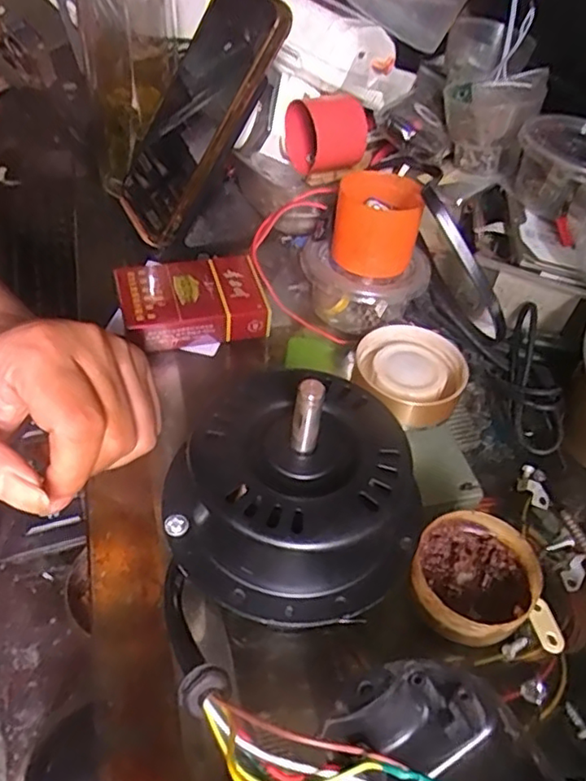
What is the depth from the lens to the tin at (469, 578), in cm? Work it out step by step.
Opposite edges: (474, 510), (475, 647)
True size across the view ≈ 6.2 cm
Size in the image = √((475 − 474)² + (647 − 510)²) = 137 px
Focal length ≈ 620 px
Depth = focal length × true size / size in the image = 620 × 6.2 / 137 = 28.1 cm
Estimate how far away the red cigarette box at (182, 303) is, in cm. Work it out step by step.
Opposite edges: (122, 312), (265, 292)
True size across the view ≈ 9.1 cm
Size in the image = √((265 − 122)² + (312 − 292)²) = 144 px
Depth = focal length × true size / size in the image = 620 × 9.1 / 144 = 39.2 cm
